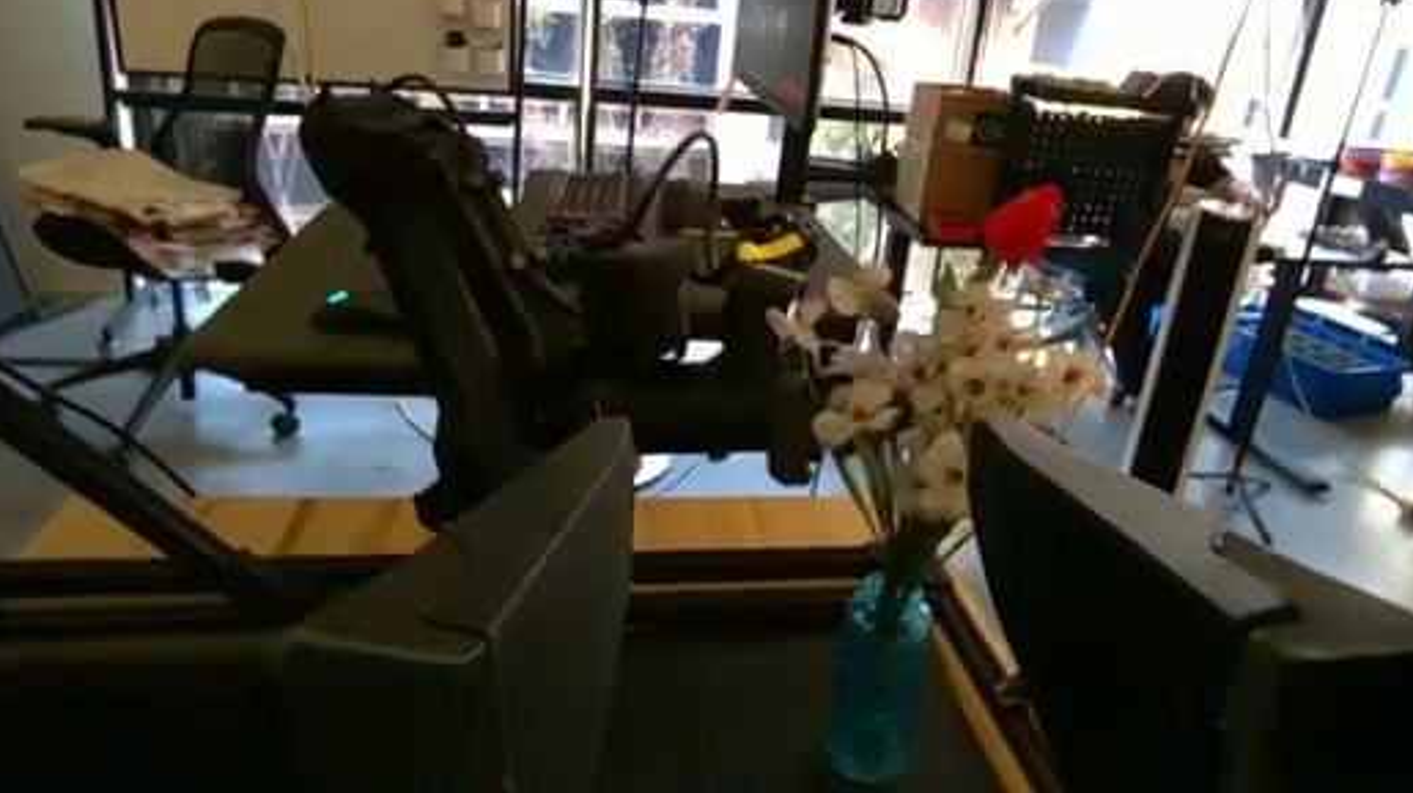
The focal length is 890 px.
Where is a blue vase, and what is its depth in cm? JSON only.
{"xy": [882, 646], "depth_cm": 54.0}
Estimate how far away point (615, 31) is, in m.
3.348
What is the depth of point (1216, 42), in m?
3.745
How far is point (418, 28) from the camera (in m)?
2.810
